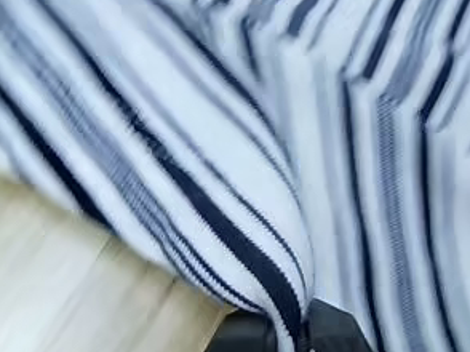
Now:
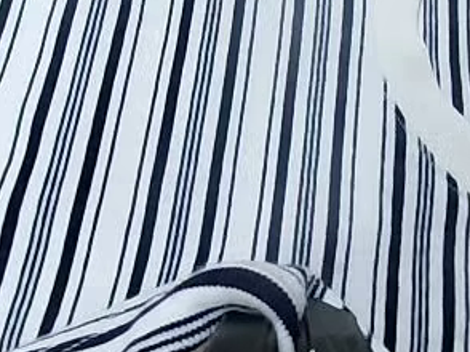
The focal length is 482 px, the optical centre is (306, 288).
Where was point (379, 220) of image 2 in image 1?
out of view
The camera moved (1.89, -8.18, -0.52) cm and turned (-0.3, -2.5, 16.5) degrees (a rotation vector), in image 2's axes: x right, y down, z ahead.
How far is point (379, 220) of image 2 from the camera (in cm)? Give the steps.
Same point in image 1: out of view, so can't triangulate
Depth: about 13.8 cm
